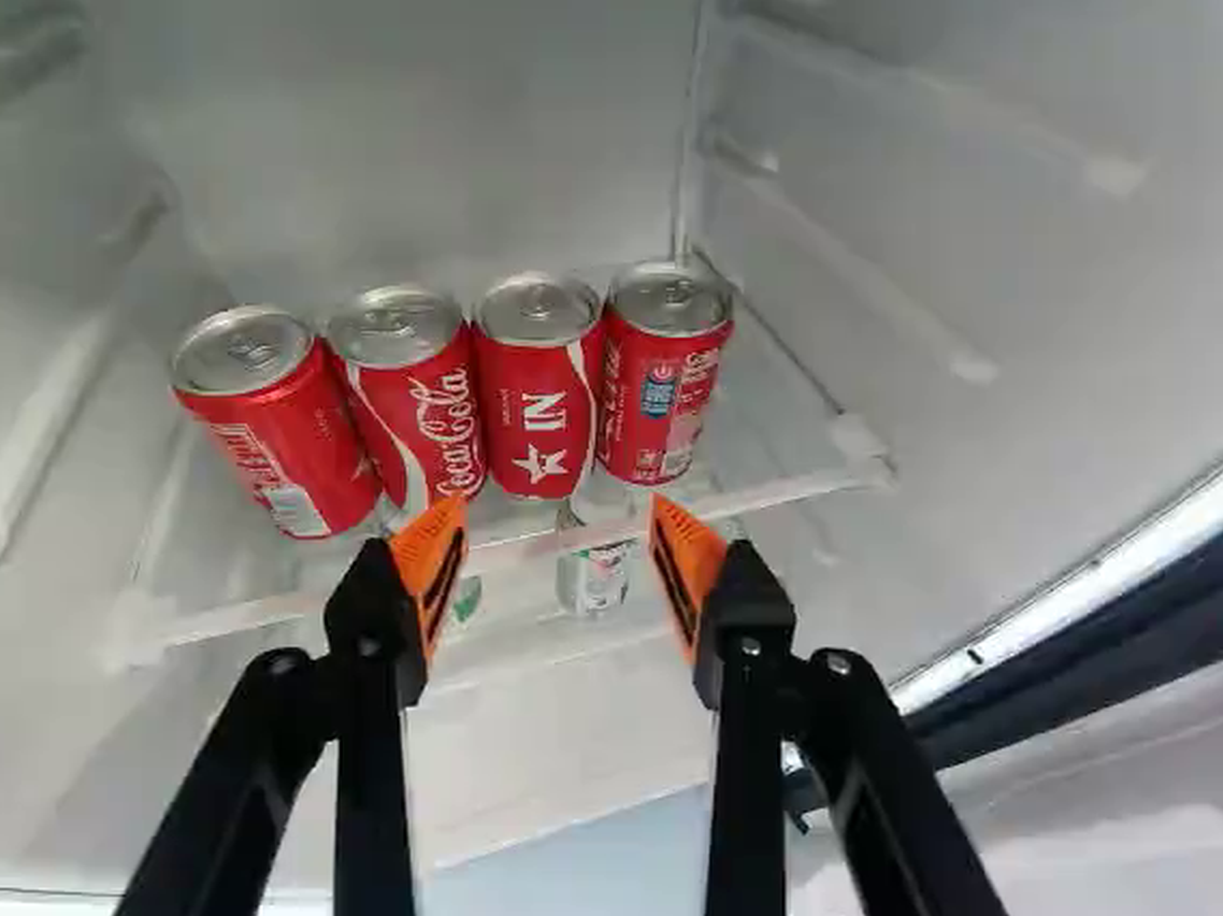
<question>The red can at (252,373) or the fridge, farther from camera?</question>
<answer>the fridge</answer>
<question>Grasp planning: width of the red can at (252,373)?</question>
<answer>approximately 5.2 centimeters</answer>
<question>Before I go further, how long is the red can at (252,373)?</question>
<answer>approximately 10.9 centimeters</answer>
